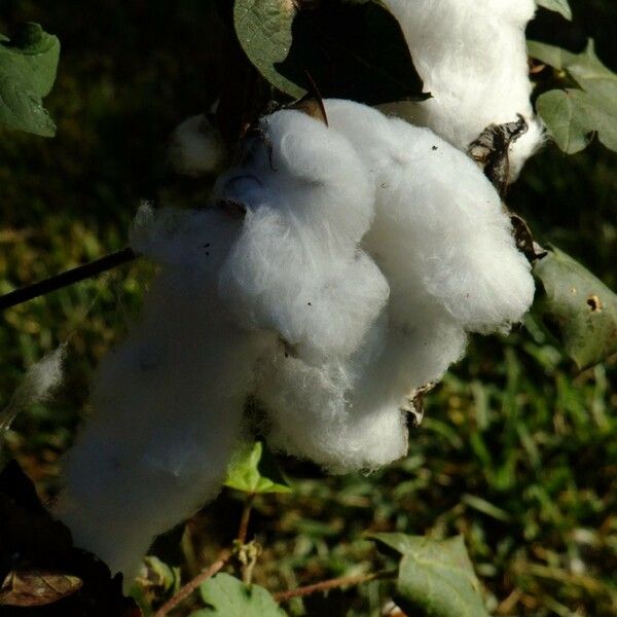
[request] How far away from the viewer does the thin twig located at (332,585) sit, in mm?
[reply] 399 mm
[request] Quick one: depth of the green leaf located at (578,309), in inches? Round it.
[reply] 14 in
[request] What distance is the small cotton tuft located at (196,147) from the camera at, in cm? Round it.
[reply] 36 cm
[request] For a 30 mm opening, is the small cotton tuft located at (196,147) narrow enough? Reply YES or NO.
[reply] YES
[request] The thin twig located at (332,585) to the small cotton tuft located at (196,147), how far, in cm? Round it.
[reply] 12 cm
